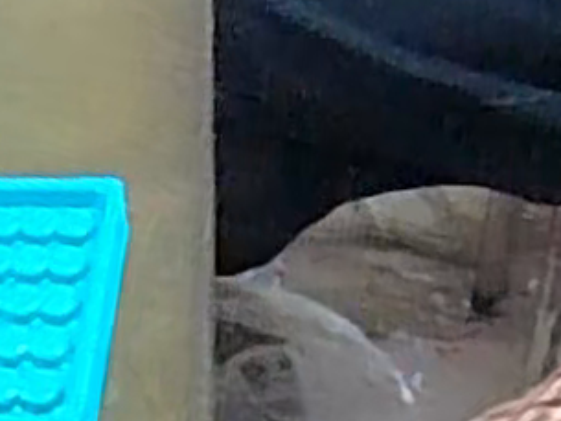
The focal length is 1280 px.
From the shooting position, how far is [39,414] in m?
0.351

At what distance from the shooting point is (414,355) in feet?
4.012

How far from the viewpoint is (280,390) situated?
1.044 meters

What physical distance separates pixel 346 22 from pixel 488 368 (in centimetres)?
60.9

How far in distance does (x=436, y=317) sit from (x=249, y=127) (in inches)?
23.29

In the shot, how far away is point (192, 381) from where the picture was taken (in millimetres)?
377

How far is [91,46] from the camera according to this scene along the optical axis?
0.494m

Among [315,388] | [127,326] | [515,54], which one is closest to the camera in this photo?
[127,326]

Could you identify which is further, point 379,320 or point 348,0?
point 379,320

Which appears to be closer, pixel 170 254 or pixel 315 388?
pixel 170 254

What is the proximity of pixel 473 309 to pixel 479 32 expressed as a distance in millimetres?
624

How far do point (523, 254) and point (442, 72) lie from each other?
2.168ft

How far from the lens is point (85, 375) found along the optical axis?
36.2 centimetres

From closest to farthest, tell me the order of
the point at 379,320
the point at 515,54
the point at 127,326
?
the point at 127,326
the point at 515,54
the point at 379,320

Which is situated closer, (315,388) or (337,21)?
(337,21)

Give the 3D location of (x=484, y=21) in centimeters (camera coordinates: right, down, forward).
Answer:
(10.4, -9.7, 67.4)

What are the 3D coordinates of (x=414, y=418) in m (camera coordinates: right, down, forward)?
(0.106, 0.166, 1.034)

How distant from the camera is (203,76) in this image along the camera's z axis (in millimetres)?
467

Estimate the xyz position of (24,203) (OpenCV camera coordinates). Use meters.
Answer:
(-0.081, -0.002, 0.402)

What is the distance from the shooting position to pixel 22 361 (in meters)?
0.362

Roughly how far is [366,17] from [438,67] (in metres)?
0.046

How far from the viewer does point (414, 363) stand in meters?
1.219

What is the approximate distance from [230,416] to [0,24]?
1.918 ft
